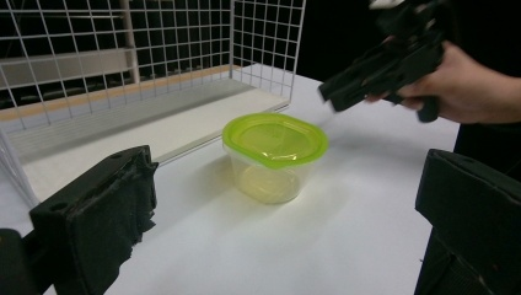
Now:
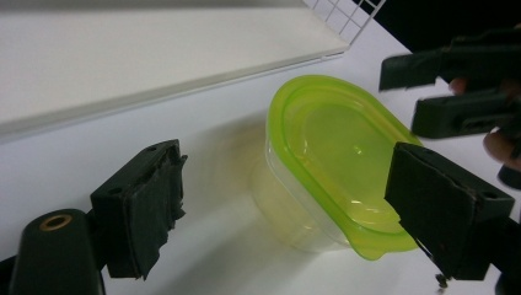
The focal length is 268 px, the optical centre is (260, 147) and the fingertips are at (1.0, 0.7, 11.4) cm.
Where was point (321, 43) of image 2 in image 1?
[270, 104]
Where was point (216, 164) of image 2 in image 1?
[210, 180]
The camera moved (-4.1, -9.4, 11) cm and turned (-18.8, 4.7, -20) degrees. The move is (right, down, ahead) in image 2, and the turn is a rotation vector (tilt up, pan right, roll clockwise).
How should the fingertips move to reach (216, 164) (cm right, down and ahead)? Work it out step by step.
Same point in image 1: (210, 180)
Lens distortion: small
Corrected for the turn = (210, 180) rotated by (18.8, -4.7, 20) degrees = (193, 68)
Parallax in y = 68 - 164 = -96 px
Pixels from centre = 68 - 147 = -79 px
Depth = (focal length × move down - pixels from centre × move ahead) / parallax = (268 × (-9.4) - (-79) × 11) / (-96) = (-2519.2 - (-869)) / (-96) = -1650.2 / (-96) = 17.2 cm
Right of the camera = (x - centre x) × depth / focal length = (216 - 260) × 17.2 / 268 = -2.8 cm
Down from the camera = (y - centre y) × depth / focal length = (164 - 147) × 17.2 / 268 = 1.1 cm
Offset = (right, down, depth) - fingertips = (-2.8, 1.1, 17.2) - (1.0, 0.7, 11.4) = (-3.8, 0.4, 5.8) cm
Between the fingers? no
